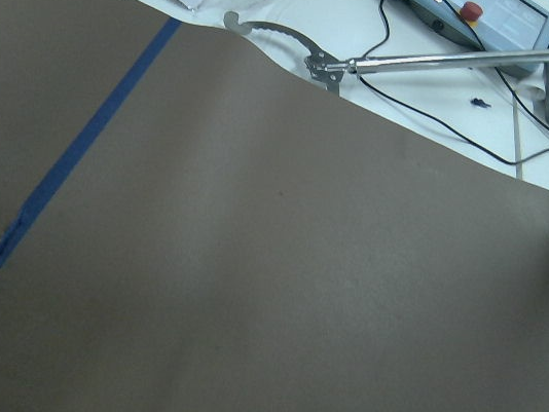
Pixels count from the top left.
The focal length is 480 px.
Q: Could you estimate how far the surface at (x=143, y=124) is from the camera? No need to be exact. Spell it out.
A: Thirty centimetres
Q: For the log: distance between the surface at (x=536, y=265) and the surface at (x=143, y=124)? No need to be exact. Spell it out.
A: Twenty-nine centimetres
Q: What is the depth value of the surface at (x=527, y=249)? No need to be exact. Spell it out.
A: Thirty-six centimetres
Q: Depth of the surface at (x=536, y=265) from the viewer? No need to be exact. Spell it out.
A: Thirty-five centimetres
